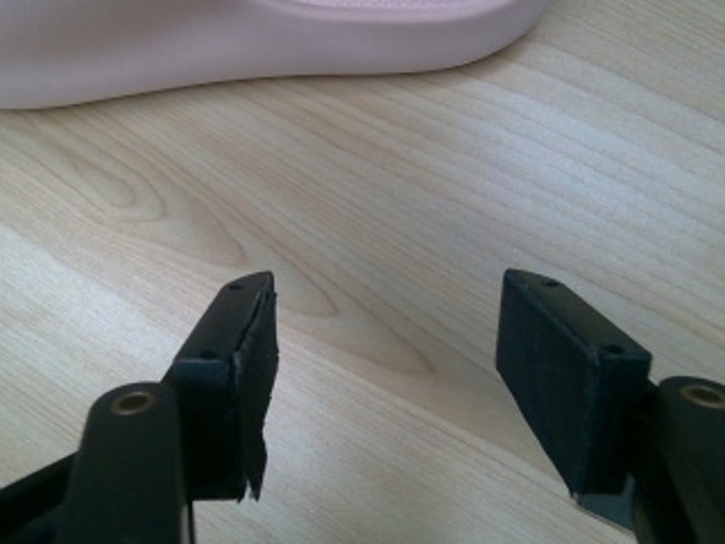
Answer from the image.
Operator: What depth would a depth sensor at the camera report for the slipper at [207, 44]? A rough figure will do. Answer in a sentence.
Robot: The camera is 7 in from the slipper at [207, 44].
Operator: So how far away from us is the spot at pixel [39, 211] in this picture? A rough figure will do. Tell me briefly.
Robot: About 7 in from the camera.
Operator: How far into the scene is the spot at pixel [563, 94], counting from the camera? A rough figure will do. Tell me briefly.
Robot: Depth: 7 in.
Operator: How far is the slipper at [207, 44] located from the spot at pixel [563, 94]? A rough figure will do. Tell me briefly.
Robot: Close to 5 in.
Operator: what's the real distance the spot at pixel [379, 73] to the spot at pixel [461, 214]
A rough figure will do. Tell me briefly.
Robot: ~2 in
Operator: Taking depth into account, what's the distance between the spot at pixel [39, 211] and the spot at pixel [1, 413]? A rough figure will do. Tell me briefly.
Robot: roughly 3 in
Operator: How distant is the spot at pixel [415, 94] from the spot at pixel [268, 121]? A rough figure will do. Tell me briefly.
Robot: roughly 2 in
